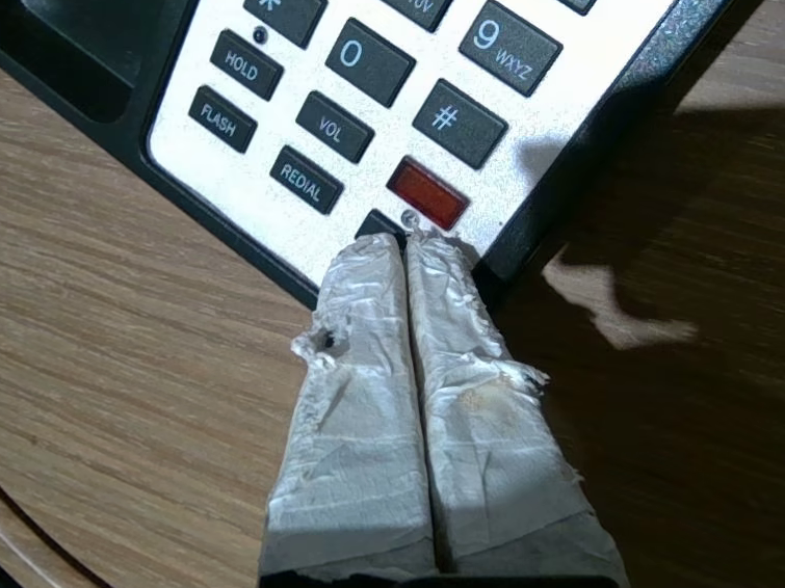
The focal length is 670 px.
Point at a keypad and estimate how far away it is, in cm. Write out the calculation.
Location: (392, 67)
Opposite edges: (337, 40), (402, 85)
Size in pixels = √((402 - 337)² + (85 - 40)²) = 79 px
Real size ≈ 1.4 cm
Depth = focal length × real size / size in pixels = 670 × 1.4 / 79 = 11.9 cm
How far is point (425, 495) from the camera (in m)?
0.077
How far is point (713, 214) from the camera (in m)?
0.134
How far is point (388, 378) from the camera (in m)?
0.090
